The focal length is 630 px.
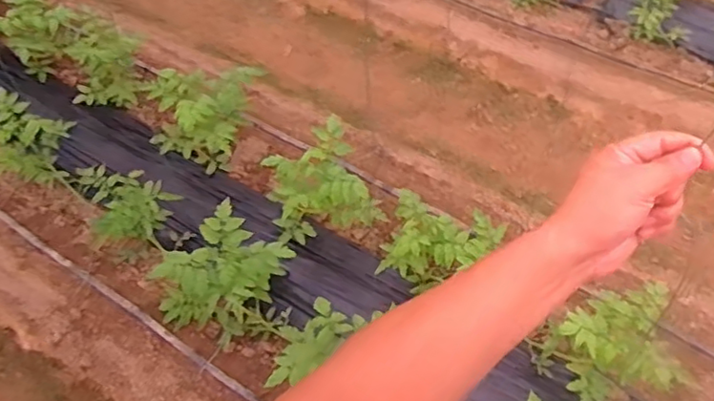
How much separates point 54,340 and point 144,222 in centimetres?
36.6

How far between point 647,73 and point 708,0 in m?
0.523

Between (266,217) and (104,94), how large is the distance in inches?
28.75

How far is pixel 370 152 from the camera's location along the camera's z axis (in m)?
1.896

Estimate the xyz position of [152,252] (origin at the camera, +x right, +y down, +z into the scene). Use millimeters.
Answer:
(-571, 145, 1752)

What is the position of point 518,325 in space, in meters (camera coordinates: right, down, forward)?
(0.117, 0.090, 0.455)

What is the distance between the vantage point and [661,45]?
86.77 inches

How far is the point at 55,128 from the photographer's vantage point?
1.800m

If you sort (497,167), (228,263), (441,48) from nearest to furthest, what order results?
1. (228,263)
2. (497,167)
3. (441,48)

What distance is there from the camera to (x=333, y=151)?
167.7cm

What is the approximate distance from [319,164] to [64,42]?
1213 millimetres

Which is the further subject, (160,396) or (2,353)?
(2,353)

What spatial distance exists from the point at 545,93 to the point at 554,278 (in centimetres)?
183.6

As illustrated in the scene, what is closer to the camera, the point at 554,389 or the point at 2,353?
the point at 554,389

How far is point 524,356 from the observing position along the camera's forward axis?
1512 millimetres

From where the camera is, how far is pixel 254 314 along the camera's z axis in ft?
5.177

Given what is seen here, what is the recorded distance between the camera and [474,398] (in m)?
1.518

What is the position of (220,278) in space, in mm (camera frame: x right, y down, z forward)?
(-323, 184, 1482)

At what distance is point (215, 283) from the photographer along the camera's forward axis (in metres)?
1.460

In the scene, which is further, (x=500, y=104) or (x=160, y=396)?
(x=500, y=104)

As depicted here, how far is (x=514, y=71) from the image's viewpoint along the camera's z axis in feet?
7.316

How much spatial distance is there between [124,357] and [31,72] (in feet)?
4.083

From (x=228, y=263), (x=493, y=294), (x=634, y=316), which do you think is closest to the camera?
(x=493, y=294)
